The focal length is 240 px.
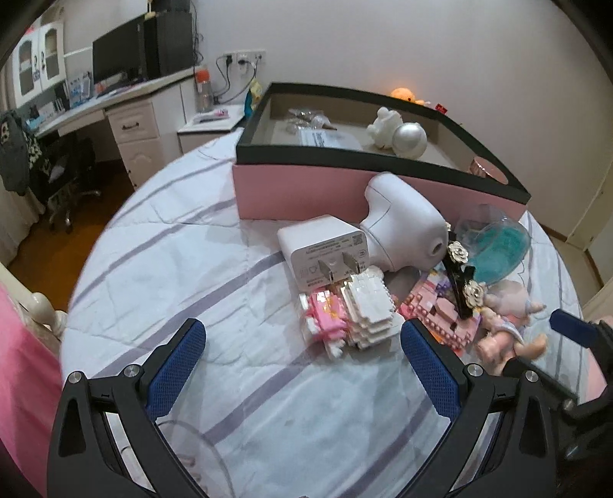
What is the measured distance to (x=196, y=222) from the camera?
0.165m

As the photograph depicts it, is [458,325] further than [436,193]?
No

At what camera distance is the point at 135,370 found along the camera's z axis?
0.204ft

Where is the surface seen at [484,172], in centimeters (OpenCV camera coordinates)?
(17.3, -7.4, 16.3)

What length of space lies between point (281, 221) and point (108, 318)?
140 millimetres

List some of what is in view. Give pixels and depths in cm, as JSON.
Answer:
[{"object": "pink-and-white brick model", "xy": [345, 310], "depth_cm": 10.9}, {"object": "striped bedspread", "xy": [199, 268], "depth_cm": 14.0}]

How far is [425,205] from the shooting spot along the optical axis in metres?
0.115

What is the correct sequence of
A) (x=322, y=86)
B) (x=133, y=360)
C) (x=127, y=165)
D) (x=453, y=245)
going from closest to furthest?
1. (x=133, y=360)
2. (x=453, y=245)
3. (x=322, y=86)
4. (x=127, y=165)

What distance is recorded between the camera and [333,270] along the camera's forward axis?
0.372ft

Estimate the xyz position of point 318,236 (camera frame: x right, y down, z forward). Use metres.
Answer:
(0.009, -0.008, 0.122)

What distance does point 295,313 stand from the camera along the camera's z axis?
127mm

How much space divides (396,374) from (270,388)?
2.59 inches

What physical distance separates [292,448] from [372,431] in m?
0.039

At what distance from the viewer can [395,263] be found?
128 mm

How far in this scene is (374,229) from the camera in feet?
0.429

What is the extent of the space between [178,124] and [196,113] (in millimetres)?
192

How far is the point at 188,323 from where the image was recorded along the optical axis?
10.0 cm

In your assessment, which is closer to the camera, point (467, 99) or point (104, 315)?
point (104, 315)
